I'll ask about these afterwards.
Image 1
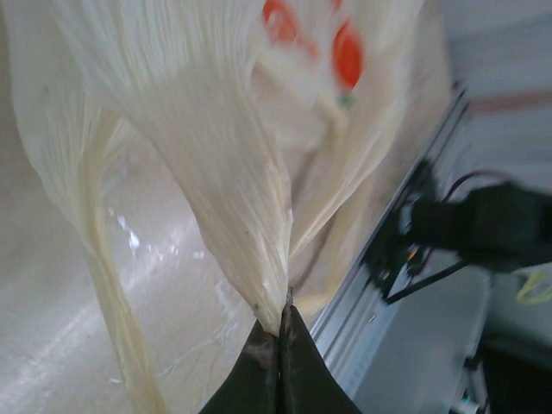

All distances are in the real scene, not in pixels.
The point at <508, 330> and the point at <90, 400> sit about 2922 mm from each other.
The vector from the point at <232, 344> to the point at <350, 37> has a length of 279 mm.
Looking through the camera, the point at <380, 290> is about 391 mm away.
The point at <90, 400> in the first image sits 174 mm from the camera.
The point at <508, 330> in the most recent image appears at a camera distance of 2360 mm.
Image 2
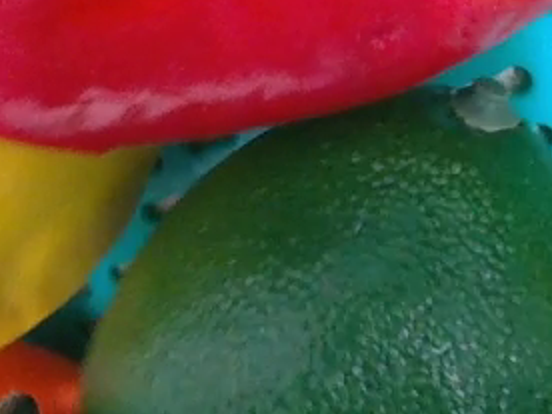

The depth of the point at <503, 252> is 74 mm.
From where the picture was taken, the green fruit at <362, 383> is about 70 mm away.
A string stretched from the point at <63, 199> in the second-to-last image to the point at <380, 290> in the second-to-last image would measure 340 mm.
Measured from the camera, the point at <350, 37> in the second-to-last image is 303 mm away.
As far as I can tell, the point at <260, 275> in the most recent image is 76 mm from the camera.
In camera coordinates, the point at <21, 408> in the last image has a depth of 94 mm.
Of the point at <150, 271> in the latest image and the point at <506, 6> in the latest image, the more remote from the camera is the point at <150, 271> in the latest image.
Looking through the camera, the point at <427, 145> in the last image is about 78 mm away.
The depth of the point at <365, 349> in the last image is 71 mm.
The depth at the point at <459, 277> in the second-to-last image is 631 mm.
